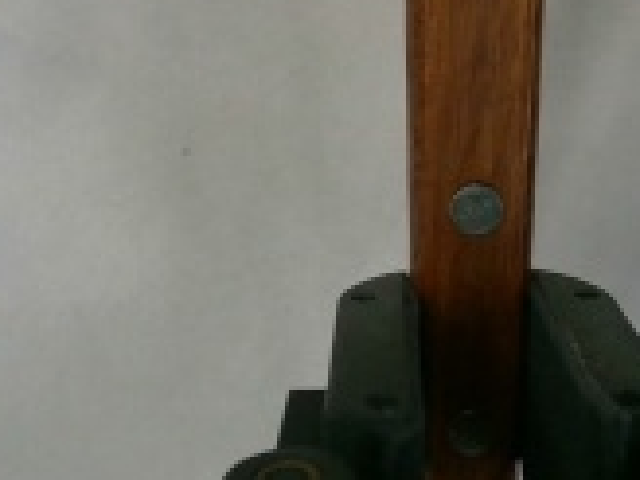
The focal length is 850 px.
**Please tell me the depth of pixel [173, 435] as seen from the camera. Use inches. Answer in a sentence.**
From the viewpoint of this photo, pixel [173, 435] is 6.2 in away.

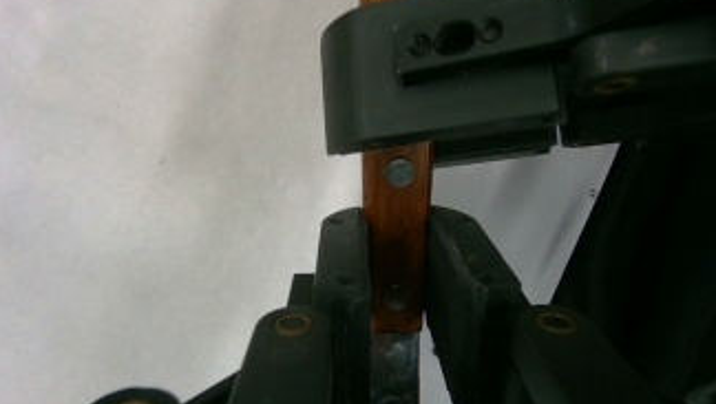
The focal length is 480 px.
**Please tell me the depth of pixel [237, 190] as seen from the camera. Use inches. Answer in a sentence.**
From the viewpoint of this photo, pixel [237, 190] is 6.3 in away.

